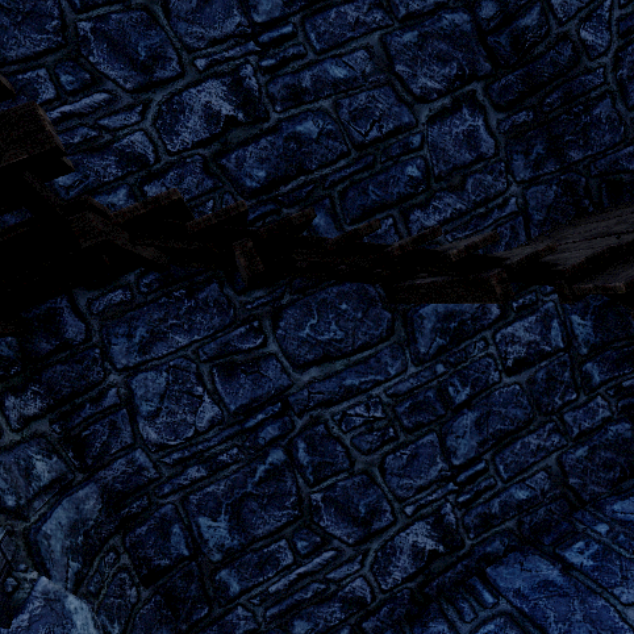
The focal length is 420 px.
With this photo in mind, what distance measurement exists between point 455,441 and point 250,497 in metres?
2.31

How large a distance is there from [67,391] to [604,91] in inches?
229

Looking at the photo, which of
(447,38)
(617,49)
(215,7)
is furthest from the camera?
(447,38)

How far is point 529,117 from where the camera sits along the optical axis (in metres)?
4.62

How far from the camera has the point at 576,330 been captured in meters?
4.88

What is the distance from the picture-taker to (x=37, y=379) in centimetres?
384

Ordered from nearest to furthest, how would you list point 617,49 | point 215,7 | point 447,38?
point 617,49 < point 215,7 < point 447,38

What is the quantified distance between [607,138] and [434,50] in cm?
199

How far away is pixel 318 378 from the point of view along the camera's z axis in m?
4.40

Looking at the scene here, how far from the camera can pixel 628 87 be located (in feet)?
12.3

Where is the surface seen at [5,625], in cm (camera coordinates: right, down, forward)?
(-181, 180, 251)

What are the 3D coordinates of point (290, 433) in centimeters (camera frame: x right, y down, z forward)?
(-27, 121, 437)

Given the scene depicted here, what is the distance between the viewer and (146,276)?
4.10 metres

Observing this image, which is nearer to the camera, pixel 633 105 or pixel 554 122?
pixel 633 105

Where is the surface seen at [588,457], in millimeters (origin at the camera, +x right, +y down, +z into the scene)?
(3255, 1678, 4965)

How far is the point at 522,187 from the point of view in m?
4.71

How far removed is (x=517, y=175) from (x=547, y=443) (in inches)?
123

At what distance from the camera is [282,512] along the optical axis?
4390 mm

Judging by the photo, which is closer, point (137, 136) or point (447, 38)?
point (137, 136)

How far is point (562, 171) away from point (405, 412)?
10.6ft

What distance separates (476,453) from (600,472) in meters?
1.67

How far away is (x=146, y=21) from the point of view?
13.2 ft

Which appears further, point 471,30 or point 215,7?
point 471,30
